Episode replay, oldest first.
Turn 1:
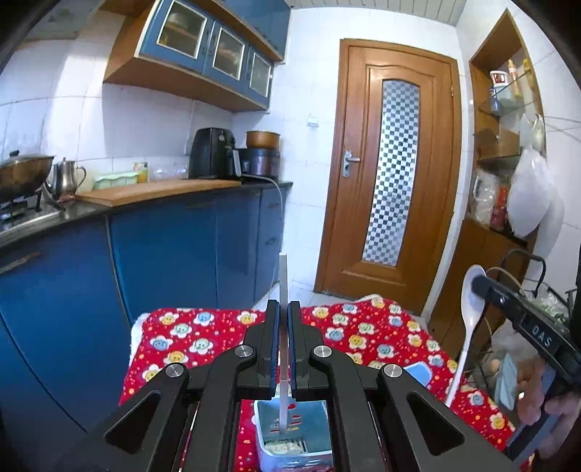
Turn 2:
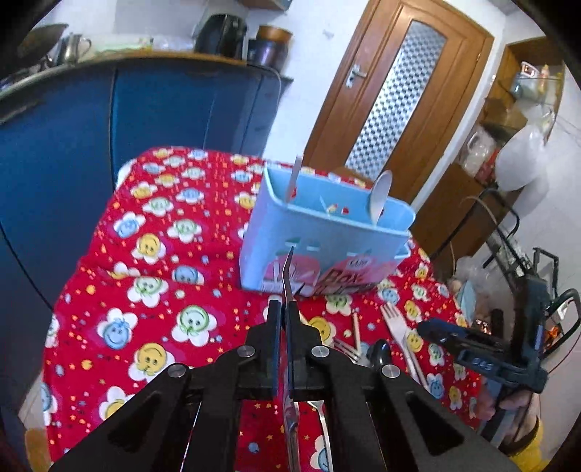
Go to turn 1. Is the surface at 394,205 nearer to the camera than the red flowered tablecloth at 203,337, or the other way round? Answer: red flowered tablecloth at 203,337
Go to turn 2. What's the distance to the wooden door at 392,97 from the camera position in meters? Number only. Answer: 1.08
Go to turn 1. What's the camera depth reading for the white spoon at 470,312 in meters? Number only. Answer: 0.15
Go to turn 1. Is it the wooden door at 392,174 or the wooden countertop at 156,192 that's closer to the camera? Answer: wooden countertop
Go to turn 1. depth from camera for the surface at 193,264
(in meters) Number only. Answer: 0.80
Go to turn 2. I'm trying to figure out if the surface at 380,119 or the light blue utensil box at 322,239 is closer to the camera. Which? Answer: light blue utensil box at 322,239
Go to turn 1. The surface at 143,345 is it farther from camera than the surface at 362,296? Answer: no
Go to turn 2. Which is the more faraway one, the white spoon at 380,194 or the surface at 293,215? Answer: white spoon at 380,194
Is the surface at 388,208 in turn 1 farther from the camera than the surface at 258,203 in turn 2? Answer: yes
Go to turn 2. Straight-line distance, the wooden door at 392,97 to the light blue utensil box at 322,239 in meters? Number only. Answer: 1.47
